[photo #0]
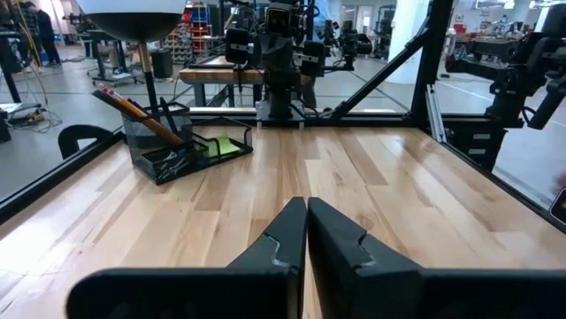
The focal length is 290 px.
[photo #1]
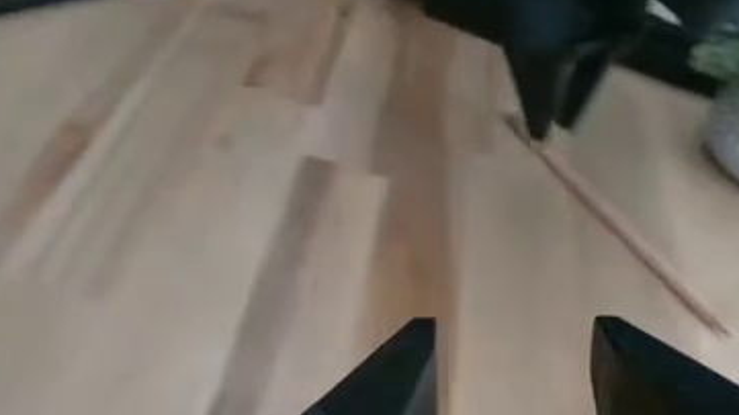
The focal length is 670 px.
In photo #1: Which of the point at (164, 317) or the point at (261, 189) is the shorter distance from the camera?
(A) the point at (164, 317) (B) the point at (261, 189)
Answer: (A) the point at (164, 317)
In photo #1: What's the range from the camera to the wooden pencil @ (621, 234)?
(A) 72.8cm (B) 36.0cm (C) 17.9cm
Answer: (B) 36.0cm
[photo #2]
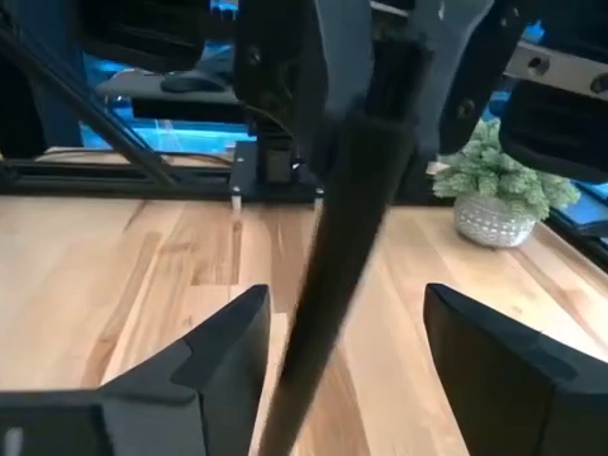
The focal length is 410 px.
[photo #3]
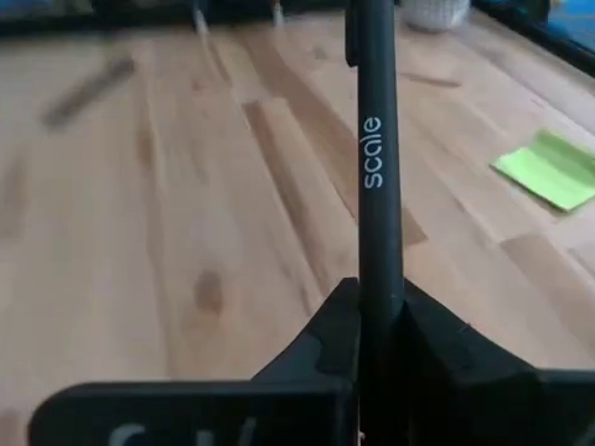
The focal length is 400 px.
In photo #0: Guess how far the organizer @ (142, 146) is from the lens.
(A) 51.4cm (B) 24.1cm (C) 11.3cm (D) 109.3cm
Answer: (A) 51.4cm
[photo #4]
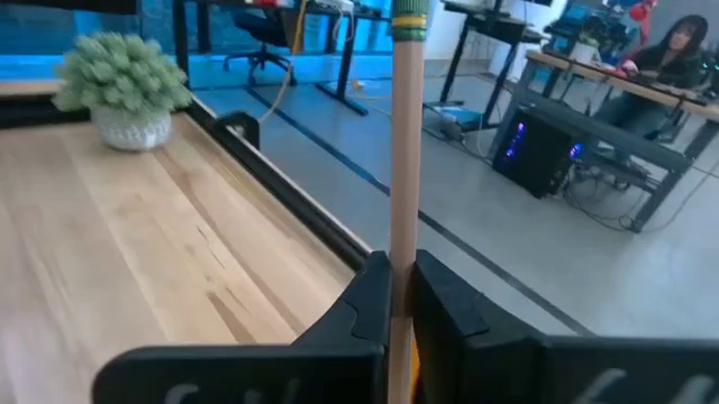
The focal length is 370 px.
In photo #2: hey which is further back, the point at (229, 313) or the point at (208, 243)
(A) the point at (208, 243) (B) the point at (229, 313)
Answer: (A) the point at (208, 243)
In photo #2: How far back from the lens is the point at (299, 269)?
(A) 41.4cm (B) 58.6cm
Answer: (A) 41.4cm
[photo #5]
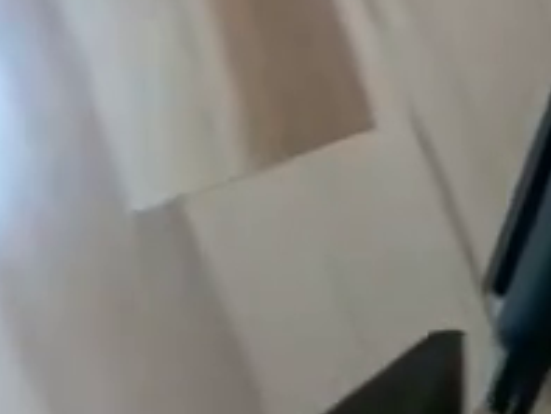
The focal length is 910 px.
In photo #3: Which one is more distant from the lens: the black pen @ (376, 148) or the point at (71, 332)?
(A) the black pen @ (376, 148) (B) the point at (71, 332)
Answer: (B) the point at (71, 332)
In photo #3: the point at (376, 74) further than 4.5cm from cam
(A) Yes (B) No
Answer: (A) Yes
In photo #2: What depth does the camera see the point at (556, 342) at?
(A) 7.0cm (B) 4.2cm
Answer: (A) 7.0cm
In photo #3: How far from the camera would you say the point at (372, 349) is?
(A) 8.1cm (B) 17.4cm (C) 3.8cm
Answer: (A) 8.1cm
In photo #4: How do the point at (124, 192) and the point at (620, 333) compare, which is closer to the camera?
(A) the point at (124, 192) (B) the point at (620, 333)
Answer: (A) the point at (124, 192)
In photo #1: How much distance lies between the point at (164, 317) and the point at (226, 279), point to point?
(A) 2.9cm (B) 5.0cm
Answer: (A) 2.9cm
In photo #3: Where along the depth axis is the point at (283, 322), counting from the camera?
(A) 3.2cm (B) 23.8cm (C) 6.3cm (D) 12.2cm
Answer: (B) 23.8cm
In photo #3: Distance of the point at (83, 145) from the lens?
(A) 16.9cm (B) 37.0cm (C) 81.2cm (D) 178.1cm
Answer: (B) 37.0cm
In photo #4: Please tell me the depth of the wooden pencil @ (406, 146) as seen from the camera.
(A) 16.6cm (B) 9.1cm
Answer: (B) 9.1cm
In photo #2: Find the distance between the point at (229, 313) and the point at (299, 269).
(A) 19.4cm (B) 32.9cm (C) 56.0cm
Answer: (B) 32.9cm
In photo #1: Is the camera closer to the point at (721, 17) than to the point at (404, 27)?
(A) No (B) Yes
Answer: (B) Yes
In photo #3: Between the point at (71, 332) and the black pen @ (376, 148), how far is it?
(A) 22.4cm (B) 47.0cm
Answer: (A) 22.4cm
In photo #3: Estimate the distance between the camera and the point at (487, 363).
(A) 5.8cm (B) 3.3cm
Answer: (A) 5.8cm
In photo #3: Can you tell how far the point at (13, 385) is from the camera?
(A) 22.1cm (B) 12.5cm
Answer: (A) 22.1cm
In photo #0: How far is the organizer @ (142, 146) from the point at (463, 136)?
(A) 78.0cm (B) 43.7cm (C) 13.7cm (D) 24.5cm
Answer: (A) 78.0cm
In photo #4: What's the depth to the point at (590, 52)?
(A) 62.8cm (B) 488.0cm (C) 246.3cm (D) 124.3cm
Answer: (C) 246.3cm
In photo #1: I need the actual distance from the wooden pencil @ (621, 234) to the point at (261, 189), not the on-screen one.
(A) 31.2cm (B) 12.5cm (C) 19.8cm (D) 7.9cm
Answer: (C) 19.8cm
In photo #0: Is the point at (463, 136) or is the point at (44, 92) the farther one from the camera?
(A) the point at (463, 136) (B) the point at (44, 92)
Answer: (B) the point at (44, 92)
